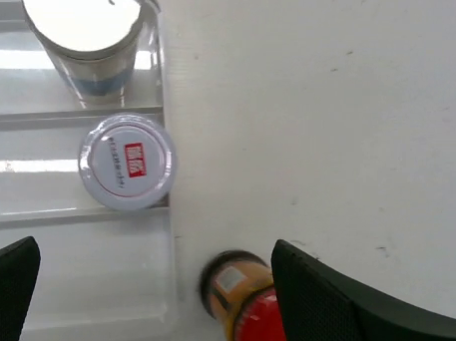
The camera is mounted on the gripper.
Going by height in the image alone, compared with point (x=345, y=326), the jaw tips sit higher.
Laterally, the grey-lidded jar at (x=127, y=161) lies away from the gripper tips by 2.1 centimeters to the left.
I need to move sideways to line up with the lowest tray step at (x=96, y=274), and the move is 5.9 centimeters to the left.
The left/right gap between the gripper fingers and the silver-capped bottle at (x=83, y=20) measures 3.5 centimeters to the left.
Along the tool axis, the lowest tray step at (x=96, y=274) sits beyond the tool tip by 8.7 centimeters.
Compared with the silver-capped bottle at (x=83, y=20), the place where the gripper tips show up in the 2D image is lower.
